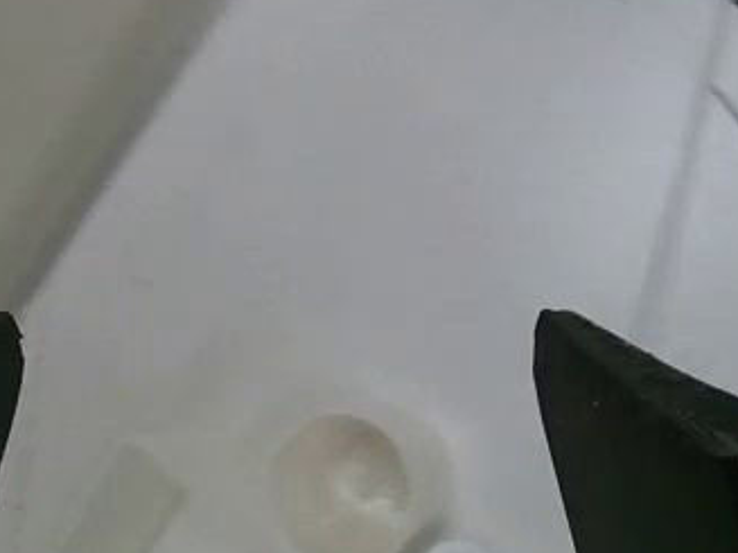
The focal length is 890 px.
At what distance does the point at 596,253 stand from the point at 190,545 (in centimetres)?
29.1

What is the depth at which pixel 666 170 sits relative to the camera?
46.3 cm

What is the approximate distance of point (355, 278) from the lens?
515 millimetres

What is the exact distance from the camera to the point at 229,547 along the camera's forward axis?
52.2 cm

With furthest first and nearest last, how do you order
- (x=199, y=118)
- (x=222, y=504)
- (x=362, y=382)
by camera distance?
(x=199, y=118)
(x=362, y=382)
(x=222, y=504)

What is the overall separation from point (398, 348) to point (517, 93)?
157 mm

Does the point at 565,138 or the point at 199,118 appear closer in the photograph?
the point at 565,138

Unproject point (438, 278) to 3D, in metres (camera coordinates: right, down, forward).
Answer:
(0.038, 0.001, 0.498)

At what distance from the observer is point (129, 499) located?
0.48m

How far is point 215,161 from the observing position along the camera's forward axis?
1.818 feet

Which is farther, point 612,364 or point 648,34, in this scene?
point 648,34

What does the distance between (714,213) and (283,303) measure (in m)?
0.24

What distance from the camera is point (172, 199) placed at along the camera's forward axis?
1.846 feet

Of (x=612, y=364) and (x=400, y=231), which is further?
(x=400, y=231)

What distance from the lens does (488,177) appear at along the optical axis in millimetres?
494

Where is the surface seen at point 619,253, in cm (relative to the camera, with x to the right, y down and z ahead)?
(12.9, -1.2, 46.7)

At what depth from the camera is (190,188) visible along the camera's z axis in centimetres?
55.9

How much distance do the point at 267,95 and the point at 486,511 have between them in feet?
0.91

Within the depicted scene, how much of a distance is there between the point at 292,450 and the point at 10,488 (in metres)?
0.26

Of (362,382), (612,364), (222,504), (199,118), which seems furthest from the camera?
(199,118)

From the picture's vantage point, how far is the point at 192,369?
1.788 ft

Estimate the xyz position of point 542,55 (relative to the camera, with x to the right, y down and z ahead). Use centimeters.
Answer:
(9.5, -12.3, 49.0)

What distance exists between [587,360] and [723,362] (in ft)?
1.16
